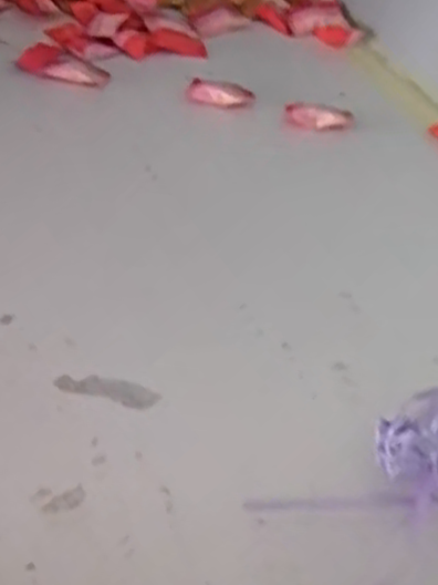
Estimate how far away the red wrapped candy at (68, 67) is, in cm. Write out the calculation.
Opposite edges: (20, 54), (109, 76)
Physical size ≈ 9.2 cm
Size in pixels = √((109 − 20)² + (76 − 54)²) = 92 px
Focal length ≈ 840 px
Distance from the camera = focal length × physical size ÷ size in pixels = 840 × 9.2 ÷ 92 = 84.0 cm
